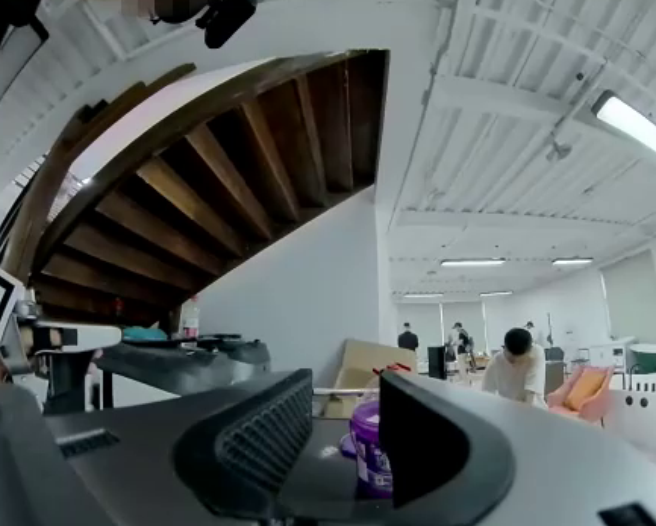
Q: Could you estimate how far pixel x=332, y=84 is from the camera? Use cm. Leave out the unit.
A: 102.2
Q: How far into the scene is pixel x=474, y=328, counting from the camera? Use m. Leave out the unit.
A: 4.558
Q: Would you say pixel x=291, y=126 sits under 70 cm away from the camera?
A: no
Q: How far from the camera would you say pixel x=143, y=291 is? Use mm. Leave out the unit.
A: 1532
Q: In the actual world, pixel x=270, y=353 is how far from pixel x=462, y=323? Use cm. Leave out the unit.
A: 459.8
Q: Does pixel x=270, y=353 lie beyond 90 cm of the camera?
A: yes
